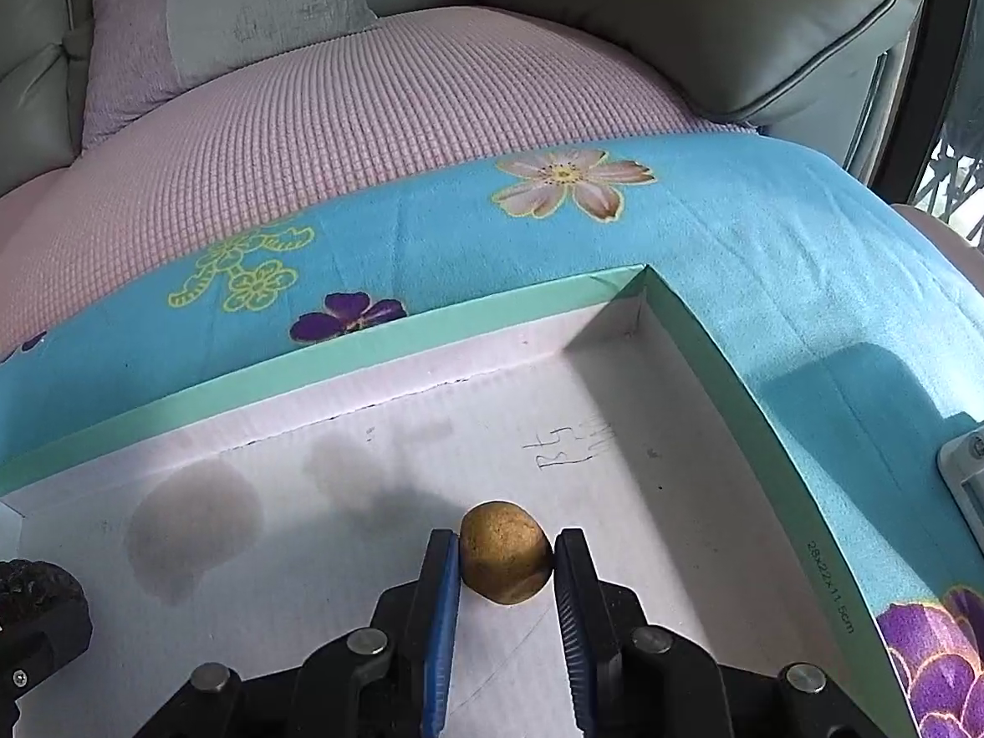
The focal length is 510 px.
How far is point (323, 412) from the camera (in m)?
0.167
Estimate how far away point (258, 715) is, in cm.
6.7
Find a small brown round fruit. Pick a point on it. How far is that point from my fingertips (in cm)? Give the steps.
Where the fingertips would meet: pixel (504, 554), depth ≈ 12.9 cm
Small brown round fruit: pixel (505, 549), depth ≈ 11.7 cm
Forward = object depth − fingertip depth = 11.7 − 12.9 = -1.2 cm
Right of the fingertips ≈ 0.0 cm
Down from the fingertips ≈ -0.5 cm
Total distance = √(forward² + right² + down²) = √((-1.2)² + 0.0² + (-0.5)²) = 1.3 cm
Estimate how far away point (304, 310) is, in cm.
20.2
